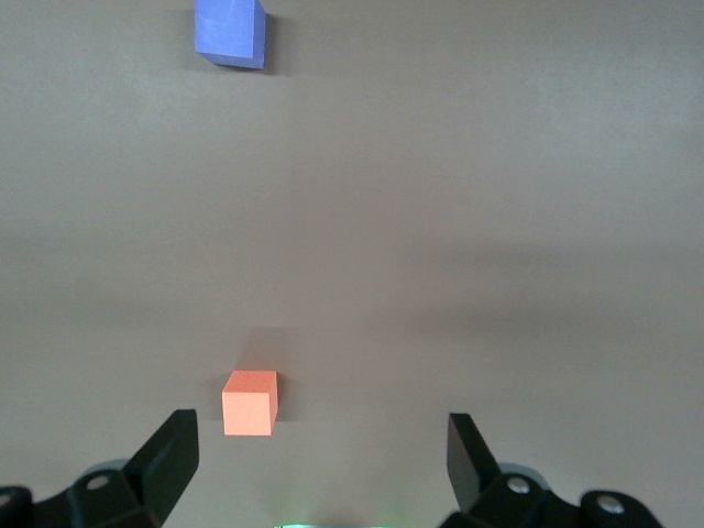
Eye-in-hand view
check: width of the orange block at (250, 404) < 10 cm? (Y/N) Y
Which is further into the scene, the orange block at (250, 404) or the purple block at (229, 29)? Answer in a sentence. The orange block is further.
